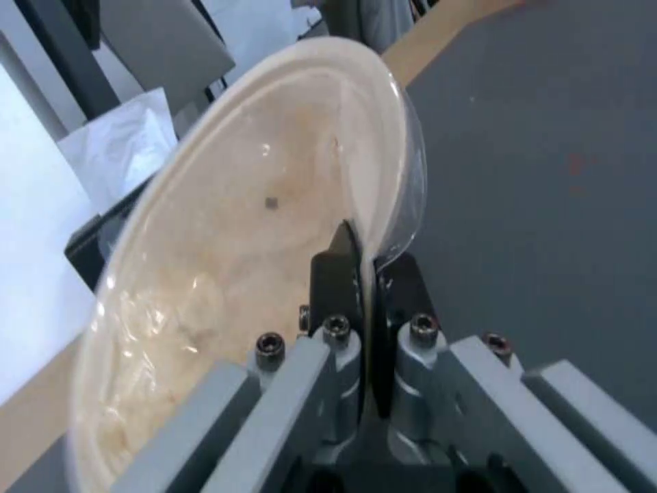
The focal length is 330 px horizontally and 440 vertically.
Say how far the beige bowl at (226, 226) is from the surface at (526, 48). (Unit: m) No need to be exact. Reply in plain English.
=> The vector from the beige bowl at (226, 226) to the surface at (526, 48) has a length of 0.33 metres.
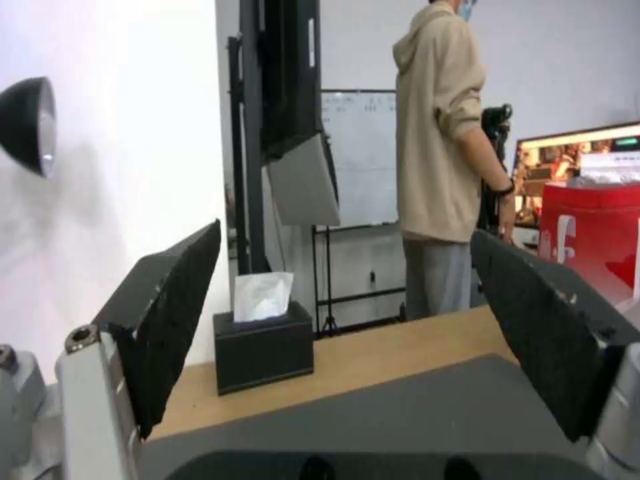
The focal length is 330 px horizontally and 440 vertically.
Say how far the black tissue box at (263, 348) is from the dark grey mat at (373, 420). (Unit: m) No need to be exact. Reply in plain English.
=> The vector from the black tissue box at (263, 348) to the dark grey mat at (373, 420) has a length of 0.25 metres.
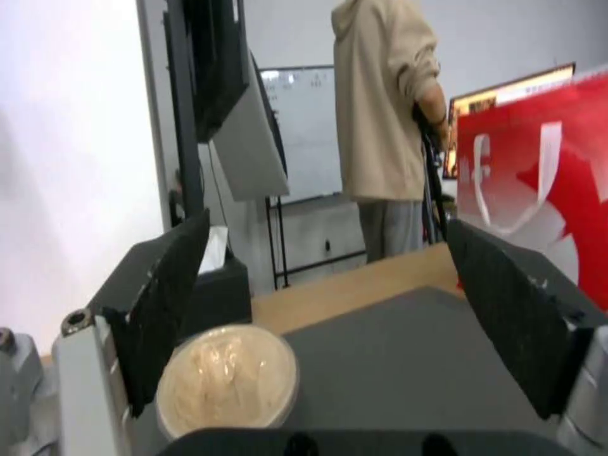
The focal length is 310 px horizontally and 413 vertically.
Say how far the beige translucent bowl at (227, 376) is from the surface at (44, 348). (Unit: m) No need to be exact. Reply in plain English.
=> The vector from the beige translucent bowl at (227, 376) to the surface at (44, 348) has a length of 0.54 metres.
